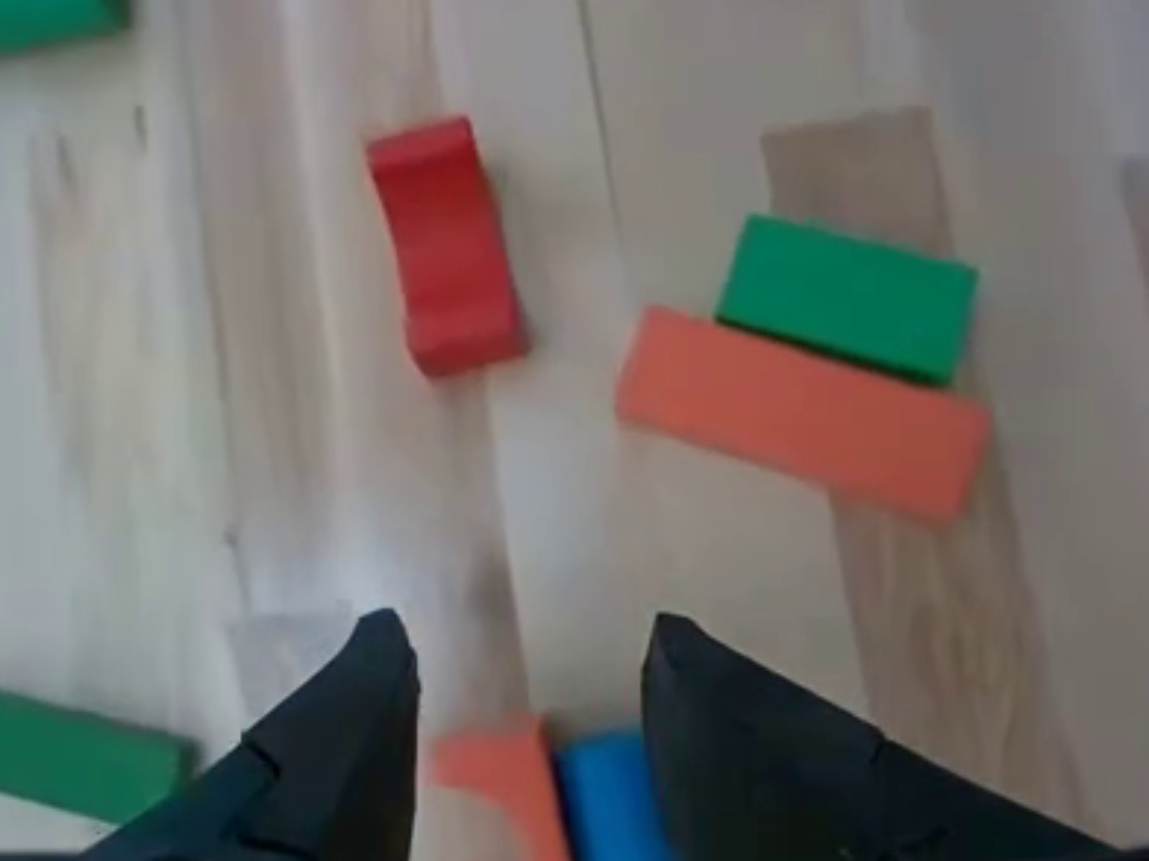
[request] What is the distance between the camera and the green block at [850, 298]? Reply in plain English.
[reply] 245 millimetres from the camera.
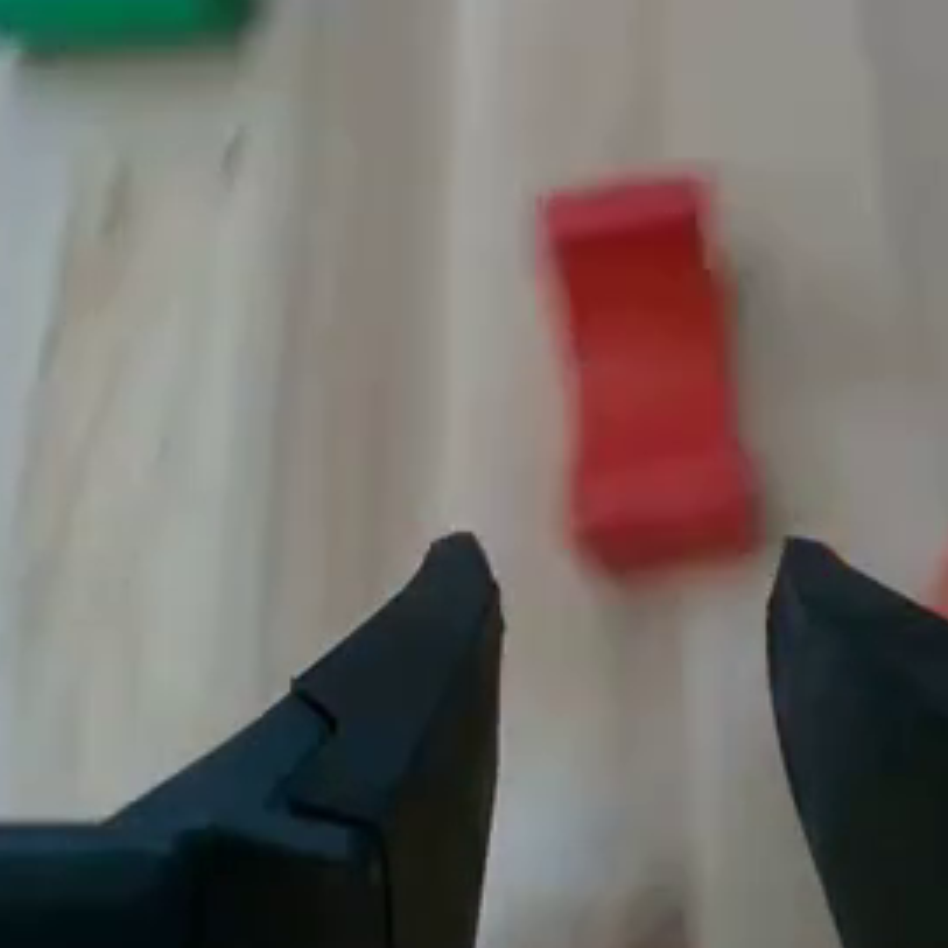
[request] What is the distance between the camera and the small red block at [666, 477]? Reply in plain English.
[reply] 170 millimetres from the camera.
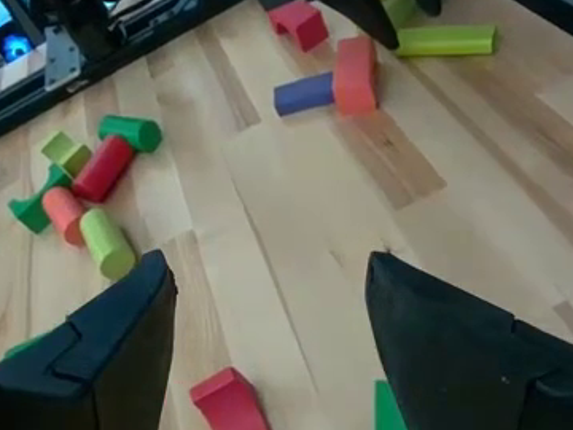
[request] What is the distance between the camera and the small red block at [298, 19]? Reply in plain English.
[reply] 481 millimetres from the camera.
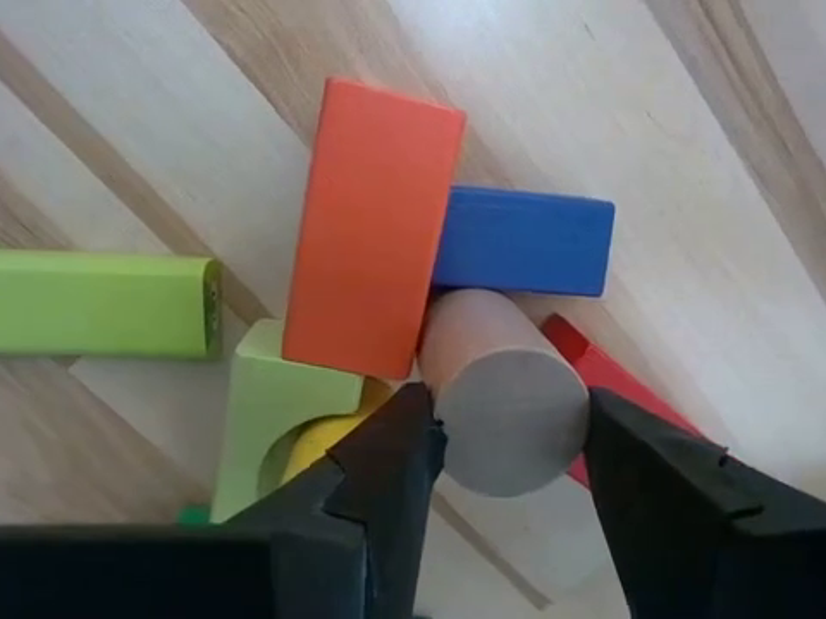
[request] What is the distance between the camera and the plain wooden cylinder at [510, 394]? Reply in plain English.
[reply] 98 millimetres from the camera.
